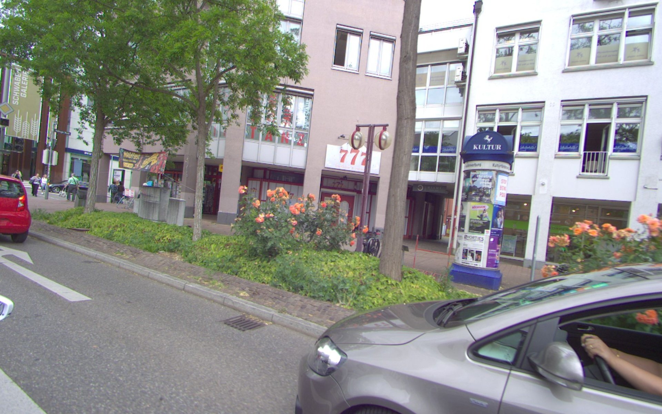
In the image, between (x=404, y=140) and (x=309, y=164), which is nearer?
(x=404, y=140)

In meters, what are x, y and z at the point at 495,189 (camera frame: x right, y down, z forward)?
(4.44, -0.70, 9.28)

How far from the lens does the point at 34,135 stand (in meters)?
38.2

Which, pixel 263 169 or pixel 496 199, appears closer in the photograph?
pixel 496 199

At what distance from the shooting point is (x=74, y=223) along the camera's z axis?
969cm

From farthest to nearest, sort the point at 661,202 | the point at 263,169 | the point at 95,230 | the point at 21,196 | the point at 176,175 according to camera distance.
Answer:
the point at 176,175 → the point at 263,169 → the point at 661,202 → the point at 95,230 → the point at 21,196

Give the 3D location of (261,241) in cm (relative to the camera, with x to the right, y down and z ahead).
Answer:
(-135, 45, 642)

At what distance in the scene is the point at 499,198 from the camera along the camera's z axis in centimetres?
934

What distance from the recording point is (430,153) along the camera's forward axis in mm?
17877

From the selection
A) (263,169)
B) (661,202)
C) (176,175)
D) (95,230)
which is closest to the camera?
(95,230)

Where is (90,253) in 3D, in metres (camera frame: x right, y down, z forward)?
(-5.23, 0.78, 7.35)

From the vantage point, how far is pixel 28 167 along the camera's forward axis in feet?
149

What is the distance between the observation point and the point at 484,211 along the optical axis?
367 inches

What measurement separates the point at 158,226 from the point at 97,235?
4.56 feet

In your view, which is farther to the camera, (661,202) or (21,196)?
(661,202)

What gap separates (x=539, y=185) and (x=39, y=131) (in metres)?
49.1

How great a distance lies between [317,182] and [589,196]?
1192cm

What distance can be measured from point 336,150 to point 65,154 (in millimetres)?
39279

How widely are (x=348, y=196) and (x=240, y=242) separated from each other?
46.3 feet

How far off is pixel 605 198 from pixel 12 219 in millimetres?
18586

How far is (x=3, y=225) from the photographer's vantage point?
23.9ft

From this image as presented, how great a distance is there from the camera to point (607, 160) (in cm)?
1339

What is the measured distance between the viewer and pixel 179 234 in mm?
9171
